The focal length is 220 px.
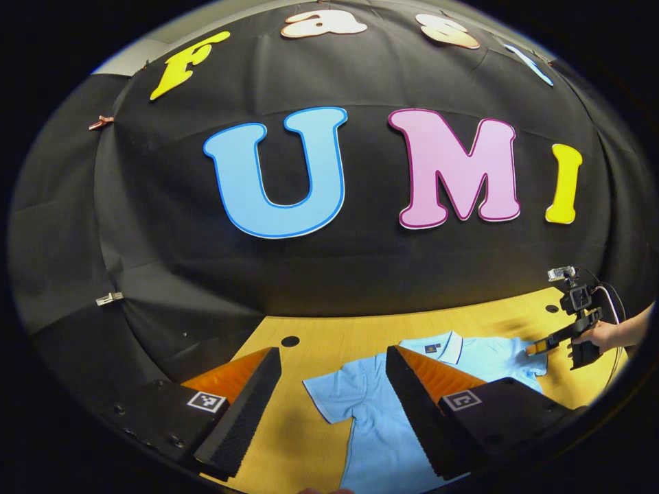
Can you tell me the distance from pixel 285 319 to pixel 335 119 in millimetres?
665

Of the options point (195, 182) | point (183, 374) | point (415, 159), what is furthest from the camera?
point (183, 374)

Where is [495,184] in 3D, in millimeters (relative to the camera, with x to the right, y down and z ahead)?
(396, -174, 404)

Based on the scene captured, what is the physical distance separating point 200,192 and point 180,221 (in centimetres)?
12.0

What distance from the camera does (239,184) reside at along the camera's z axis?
455 mm

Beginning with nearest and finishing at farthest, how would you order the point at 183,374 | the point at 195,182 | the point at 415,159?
the point at 415,159 → the point at 195,182 → the point at 183,374

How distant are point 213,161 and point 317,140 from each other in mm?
250

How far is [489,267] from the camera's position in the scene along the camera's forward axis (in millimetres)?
507

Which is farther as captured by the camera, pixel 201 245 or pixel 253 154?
pixel 201 245

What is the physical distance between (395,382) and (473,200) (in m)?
0.482

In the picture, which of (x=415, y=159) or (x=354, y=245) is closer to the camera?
(x=415, y=159)

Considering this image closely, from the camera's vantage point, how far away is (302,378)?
1.378 feet

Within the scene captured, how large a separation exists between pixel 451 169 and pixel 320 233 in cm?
33.6

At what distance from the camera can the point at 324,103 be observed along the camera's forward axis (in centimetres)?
37.9

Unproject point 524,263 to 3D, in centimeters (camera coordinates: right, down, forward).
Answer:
(61.0, 5.3, 49.0)

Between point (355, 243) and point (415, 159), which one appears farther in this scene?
point (355, 243)

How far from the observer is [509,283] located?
0.528 meters

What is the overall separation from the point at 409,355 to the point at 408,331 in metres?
0.497

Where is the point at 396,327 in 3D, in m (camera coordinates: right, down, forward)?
(0.188, 0.260, 0.574)

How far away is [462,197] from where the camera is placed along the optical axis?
1.397 ft

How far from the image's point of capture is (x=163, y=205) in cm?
48.8

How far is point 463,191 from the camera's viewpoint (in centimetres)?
42.0

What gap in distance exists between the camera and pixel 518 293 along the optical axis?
54.5 cm
